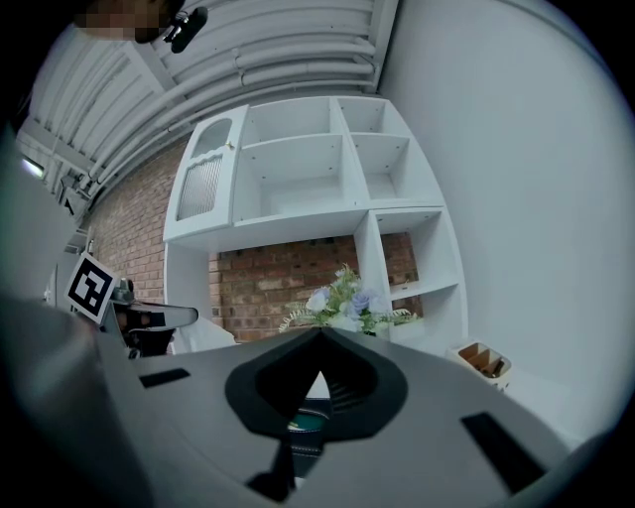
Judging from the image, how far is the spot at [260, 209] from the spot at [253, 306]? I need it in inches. roughly 17.9 in
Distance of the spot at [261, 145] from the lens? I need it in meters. roughly 0.458 m
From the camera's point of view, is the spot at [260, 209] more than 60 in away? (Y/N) N
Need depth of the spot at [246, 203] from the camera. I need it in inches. roughly 19.9 in
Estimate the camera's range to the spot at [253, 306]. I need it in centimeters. roughly 65.7 cm
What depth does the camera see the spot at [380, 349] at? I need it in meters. roughly 0.069 m
